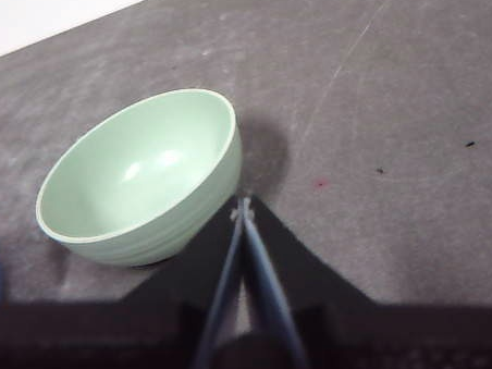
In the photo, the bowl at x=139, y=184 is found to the left of the gripper.
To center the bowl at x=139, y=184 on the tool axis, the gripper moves 8 centimetres to the left and 11 centimetres down.
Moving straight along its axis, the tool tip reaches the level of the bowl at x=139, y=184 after 22 centimetres.
